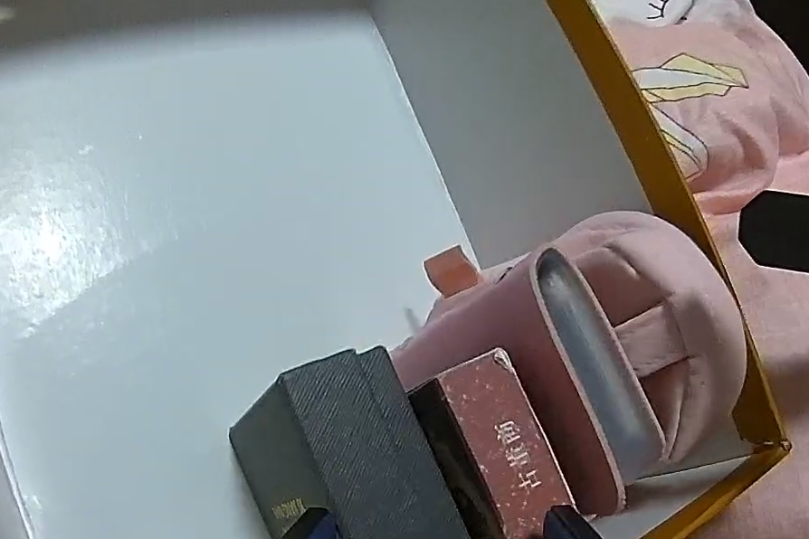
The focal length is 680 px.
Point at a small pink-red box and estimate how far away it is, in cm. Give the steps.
Position in the image: (514, 456)
Edges: (449, 488), (547, 443)
Span in pixels = sqrt((547 - 449)^2 + (488 - 443)^2) = 108 px
Real span: about 2.8 cm
Depth = focal length * real span / span in pixels = 680 * 2.8 / 108 = 17.6 cm
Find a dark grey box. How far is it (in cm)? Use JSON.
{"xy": [387, 474], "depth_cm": 16.5}
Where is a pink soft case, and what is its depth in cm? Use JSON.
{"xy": [623, 338], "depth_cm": 18.2}
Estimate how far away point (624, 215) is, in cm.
20.4
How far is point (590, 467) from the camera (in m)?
0.174
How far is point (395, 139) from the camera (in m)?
0.288
